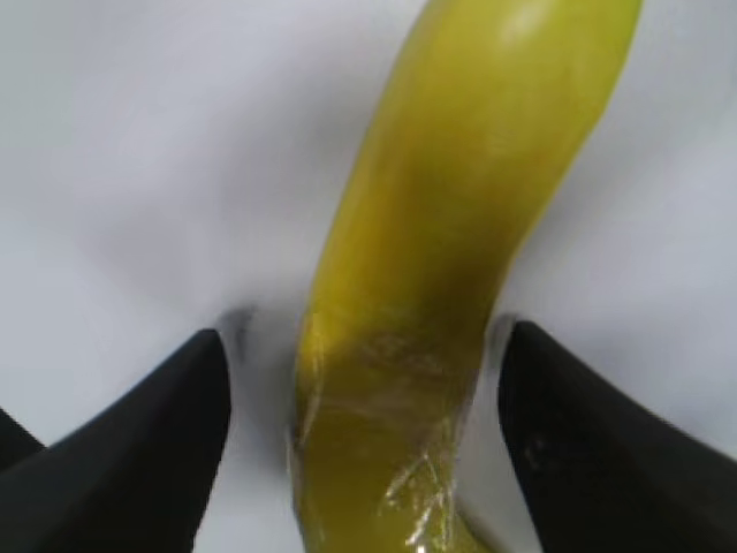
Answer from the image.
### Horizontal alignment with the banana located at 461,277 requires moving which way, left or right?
Right

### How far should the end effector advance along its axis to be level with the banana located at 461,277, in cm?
0.5cm

